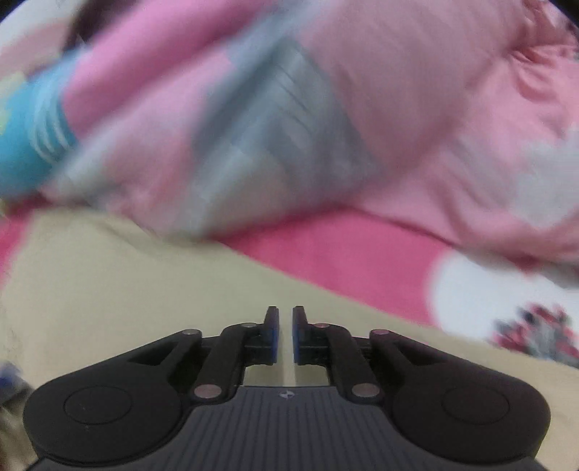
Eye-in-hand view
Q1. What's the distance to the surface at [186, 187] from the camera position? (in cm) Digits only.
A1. 19

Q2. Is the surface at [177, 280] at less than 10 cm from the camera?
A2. no

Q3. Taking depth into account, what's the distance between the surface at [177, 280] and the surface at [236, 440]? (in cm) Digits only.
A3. 18

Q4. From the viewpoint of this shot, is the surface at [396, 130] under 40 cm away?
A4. yes

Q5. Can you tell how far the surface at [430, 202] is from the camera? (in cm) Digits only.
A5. 19

